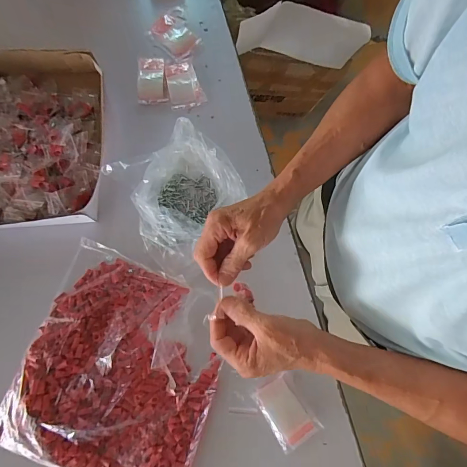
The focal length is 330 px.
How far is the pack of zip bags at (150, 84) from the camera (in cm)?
71.1
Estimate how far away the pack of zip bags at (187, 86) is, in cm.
71.4
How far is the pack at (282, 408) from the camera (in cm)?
56.9
